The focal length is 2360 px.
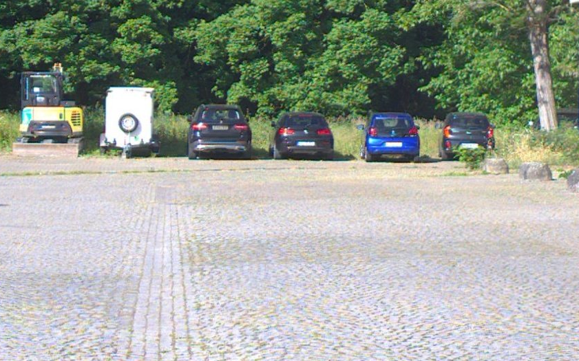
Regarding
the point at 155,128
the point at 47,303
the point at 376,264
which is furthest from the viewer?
the point at 155,128

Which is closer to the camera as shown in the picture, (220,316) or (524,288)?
(220,316)

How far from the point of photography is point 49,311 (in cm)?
1852

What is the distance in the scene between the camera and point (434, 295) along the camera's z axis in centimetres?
1945

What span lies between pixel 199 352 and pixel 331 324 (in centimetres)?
161

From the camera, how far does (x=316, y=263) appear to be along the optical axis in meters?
23.7

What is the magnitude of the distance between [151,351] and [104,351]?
14.1 inches

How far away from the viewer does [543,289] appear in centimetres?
1977

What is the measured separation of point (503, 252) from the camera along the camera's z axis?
24.6m

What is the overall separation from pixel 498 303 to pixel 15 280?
493 centimetres

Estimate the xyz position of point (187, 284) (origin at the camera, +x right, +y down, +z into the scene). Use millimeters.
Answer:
(-937, 951, 21725)

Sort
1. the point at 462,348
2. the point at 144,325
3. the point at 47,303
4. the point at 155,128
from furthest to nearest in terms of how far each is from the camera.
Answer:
the point at 155,128 → the point at 47,303 → the point at 144,325 → the point at 462,348

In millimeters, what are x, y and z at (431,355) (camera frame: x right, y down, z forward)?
(896, 1101, 14985)

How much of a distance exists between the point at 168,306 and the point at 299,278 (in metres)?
2.72

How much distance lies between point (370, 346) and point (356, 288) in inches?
189

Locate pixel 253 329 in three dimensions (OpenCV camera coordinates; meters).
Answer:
(-0.27, 1.08, 17.20)

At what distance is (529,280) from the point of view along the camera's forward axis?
2062cm

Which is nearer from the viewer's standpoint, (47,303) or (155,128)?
(47,303)

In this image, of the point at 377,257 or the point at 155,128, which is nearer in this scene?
the point at 377,257

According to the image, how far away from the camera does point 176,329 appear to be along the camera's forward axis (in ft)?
57.3

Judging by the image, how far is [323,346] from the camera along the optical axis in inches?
627

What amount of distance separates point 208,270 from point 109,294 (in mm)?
3306

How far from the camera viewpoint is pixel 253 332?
17070 millimetres
